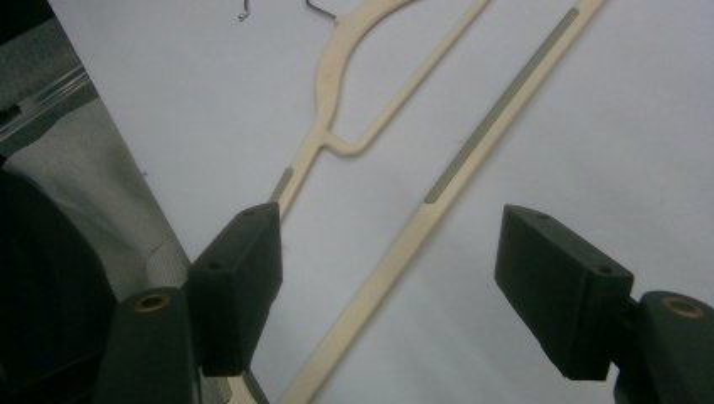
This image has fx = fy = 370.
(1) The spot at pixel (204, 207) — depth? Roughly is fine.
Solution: About 0.21 meters.
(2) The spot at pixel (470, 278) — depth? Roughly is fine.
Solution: About 0.17 meters.
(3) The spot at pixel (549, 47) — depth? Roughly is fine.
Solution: About 0.21 meters.
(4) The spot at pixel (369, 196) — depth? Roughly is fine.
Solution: About 0.20 meters.
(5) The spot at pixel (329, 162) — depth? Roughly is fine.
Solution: About 0.21 meters.
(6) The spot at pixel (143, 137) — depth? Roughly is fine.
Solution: About 0.23 meters.
